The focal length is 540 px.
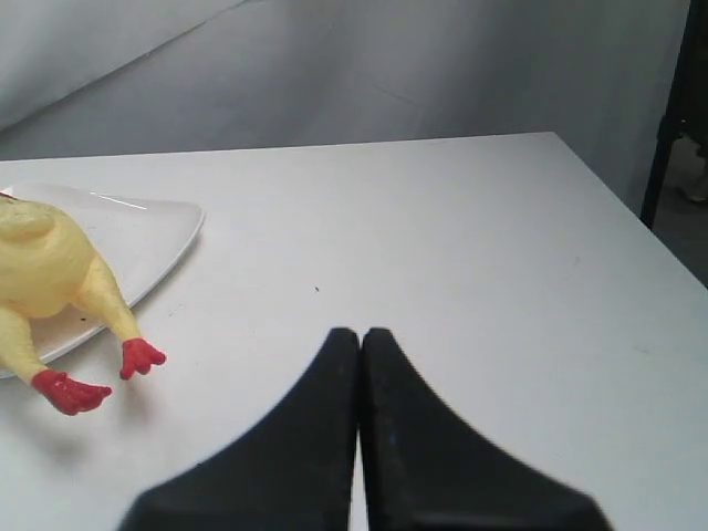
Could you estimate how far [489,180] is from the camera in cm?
58.9

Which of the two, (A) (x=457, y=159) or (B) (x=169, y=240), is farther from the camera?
(A) (x=457, y=159)

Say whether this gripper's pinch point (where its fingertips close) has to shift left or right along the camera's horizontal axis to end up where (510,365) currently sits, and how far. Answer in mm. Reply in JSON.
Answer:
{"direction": "right", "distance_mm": 103}

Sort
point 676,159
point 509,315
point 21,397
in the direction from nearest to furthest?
point 21,397
point 509,315
point 676,159

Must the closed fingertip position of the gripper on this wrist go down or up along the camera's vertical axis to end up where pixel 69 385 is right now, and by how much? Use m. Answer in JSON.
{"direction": "down", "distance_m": 0.041}

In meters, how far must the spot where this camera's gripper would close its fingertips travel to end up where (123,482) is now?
0.238

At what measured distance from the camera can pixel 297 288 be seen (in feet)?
1.438

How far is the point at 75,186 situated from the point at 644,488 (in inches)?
22.78

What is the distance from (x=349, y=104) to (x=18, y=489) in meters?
0.663

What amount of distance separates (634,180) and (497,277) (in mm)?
602

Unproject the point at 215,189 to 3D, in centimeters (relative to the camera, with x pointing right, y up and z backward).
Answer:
(-14.7, 5.7, -58.3)

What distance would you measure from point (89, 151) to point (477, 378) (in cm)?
77.5

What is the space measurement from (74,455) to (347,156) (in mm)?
434

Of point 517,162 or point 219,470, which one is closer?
point 219,470

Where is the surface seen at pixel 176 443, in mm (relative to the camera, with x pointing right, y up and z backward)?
(-102, -116, -318)

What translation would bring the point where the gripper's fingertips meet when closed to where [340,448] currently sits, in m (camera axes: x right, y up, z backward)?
(-0.003, 0.008, 0.051)

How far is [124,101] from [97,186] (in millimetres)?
299

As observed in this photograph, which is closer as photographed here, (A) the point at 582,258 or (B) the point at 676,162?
(A) the point at 582,258

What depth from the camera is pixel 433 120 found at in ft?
2.774

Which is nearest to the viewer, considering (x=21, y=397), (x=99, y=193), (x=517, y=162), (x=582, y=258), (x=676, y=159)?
(x=21, y=397)

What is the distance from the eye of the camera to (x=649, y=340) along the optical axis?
1.253ft

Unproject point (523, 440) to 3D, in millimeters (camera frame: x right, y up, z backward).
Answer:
(98, -113, -315)

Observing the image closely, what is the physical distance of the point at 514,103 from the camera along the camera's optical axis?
2.751 ft

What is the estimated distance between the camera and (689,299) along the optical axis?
0.417 m

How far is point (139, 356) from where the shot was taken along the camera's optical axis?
32.1 centimetres

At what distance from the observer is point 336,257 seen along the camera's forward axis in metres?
0.473

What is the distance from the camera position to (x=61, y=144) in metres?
0.883
